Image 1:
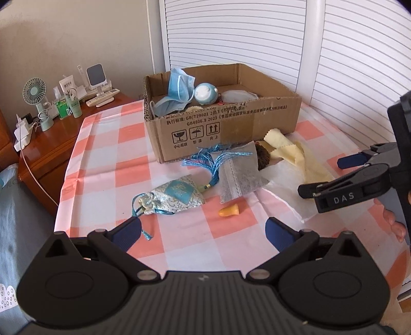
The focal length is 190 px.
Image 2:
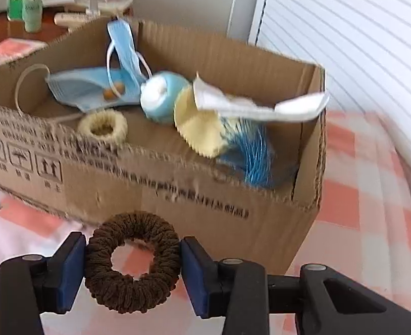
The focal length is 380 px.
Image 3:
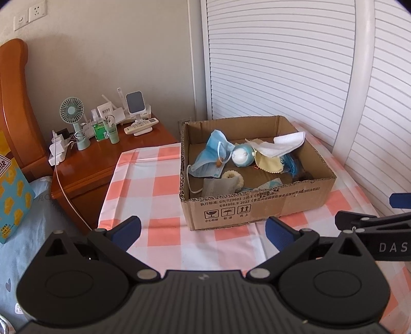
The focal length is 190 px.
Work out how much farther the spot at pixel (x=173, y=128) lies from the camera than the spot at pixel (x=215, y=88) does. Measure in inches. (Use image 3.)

It's 5.9 inches deeper.

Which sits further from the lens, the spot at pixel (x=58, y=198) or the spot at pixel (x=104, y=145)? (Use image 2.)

The spot at pixel (x=58, y=198) is deeper.

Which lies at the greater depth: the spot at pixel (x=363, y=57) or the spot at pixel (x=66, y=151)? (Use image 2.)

The spot at pixel (x=363, y=57) is more distant.

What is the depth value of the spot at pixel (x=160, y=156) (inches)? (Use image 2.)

I'd estimate 7.7 inches.

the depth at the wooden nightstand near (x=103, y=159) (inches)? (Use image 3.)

Approximately 22.4 inches.

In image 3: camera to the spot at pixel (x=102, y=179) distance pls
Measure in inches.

It's 20.7 inches away.

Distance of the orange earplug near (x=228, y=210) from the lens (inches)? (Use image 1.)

About 8.5 inches.

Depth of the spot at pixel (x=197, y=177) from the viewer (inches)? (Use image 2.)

Looks like 7.7 inches.

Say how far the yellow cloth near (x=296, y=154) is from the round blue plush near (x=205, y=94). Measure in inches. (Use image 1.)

roughly 7.8 inches

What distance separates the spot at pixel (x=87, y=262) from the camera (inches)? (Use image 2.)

Somewhere near 5.2 inches.

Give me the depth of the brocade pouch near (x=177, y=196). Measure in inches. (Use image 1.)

Estimated at 8.5 inches.

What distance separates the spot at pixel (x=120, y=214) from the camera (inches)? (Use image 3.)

It's about 12.8 inches away.

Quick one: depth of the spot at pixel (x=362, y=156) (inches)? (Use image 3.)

About 14.0 inches from the camera.

